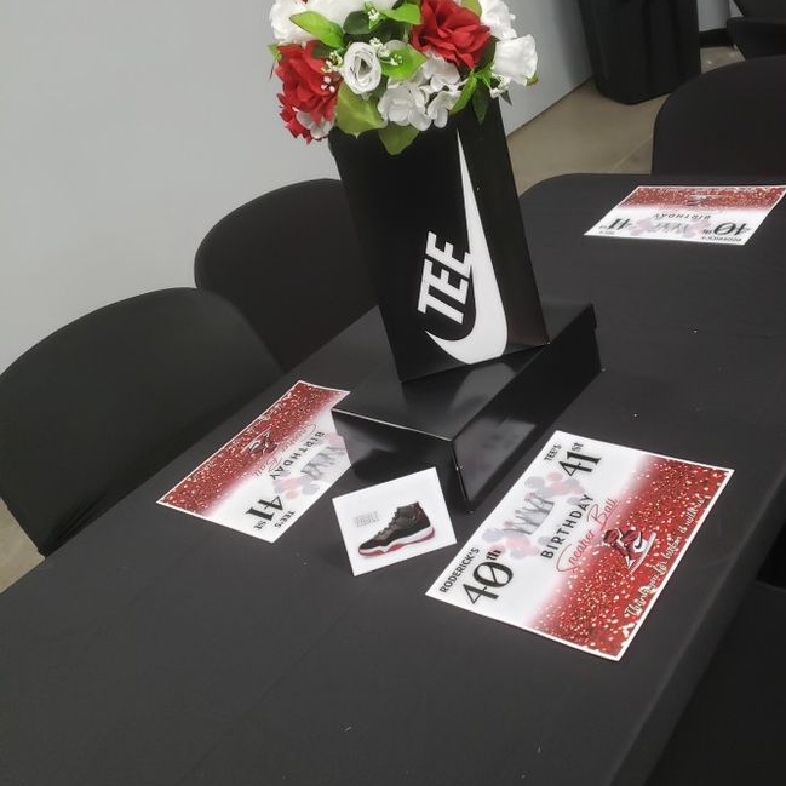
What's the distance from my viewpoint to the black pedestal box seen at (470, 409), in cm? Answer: Roughly 153.9 centimetres
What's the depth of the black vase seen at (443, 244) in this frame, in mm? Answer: Roughly 1586 millimetres
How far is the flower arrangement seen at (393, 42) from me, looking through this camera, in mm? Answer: Roughly 1411 millimetres
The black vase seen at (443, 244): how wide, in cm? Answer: Roughly 21.5 centimetres
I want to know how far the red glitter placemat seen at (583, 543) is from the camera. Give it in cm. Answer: Roughly 141.5 centimetres
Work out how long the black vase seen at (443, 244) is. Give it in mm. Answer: Roughly 315 millimetres
